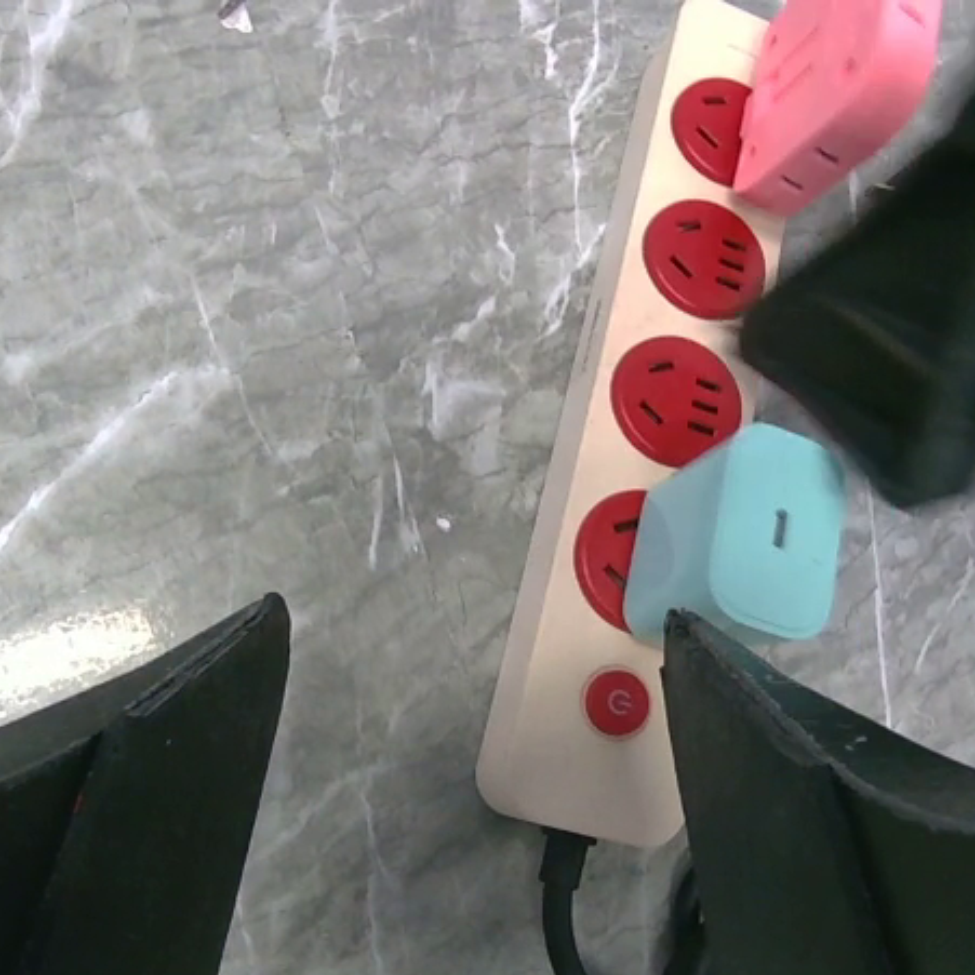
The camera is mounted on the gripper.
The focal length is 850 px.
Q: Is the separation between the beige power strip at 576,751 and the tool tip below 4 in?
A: yep
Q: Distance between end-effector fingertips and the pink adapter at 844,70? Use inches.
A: 6.5 in
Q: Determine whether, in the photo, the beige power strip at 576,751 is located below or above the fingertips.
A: below
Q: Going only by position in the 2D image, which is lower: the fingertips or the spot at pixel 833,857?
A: the spot at pixel 833,857
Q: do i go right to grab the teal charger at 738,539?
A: yep
